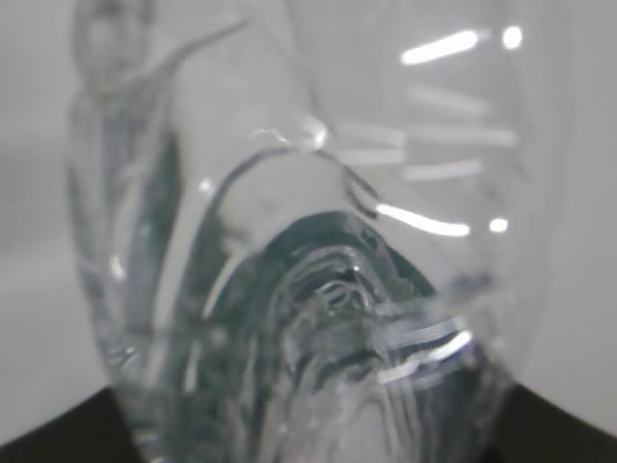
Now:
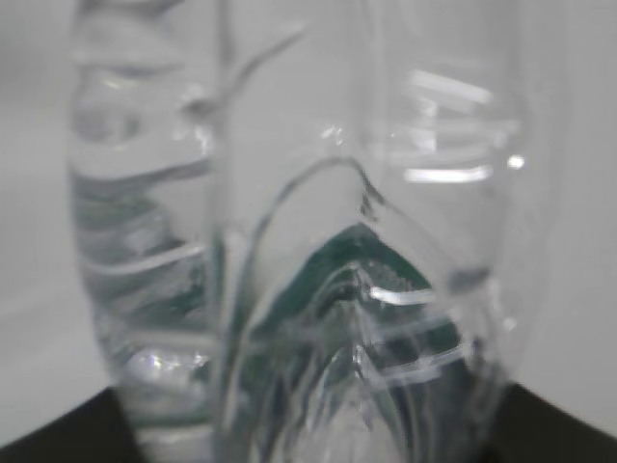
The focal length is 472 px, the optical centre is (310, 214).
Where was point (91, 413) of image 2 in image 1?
on the gripper
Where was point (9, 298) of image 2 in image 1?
[90, 376]
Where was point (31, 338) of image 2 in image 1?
hidden
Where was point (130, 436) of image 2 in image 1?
on the gripper
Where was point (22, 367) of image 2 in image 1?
hidden
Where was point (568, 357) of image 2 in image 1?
out of view
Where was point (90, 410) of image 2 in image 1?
on the gripper
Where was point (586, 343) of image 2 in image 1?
out of view
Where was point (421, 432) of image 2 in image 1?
on the gripper
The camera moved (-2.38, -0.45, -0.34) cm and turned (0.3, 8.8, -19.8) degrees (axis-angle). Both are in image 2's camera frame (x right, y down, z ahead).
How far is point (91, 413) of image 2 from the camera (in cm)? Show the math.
Match in image 1: it moves with the camera, so can't triangulate
Depth ≈ 7.0 cm
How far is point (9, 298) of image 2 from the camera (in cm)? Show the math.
Match in image 1: (90, 376)
Lens distortion: small
Without the rotation = (90, 376) rotated by (-0.3, -8.8, 19.8) degrees = (-54, 289)
Shift in x = -54 − 9 = -63 px
Pixels from centre = -54 − 310 = -364 px
Depth = (focal length × move right − pixels from centre × move ahead) ÷ shift = (472 × (-2.38) − (-364) × (-0.34)) ÷ (-63) = (-1123.36 − 123.76) ÷ (-63) = -1247.12 ÷ (-63) = 19.8 cm
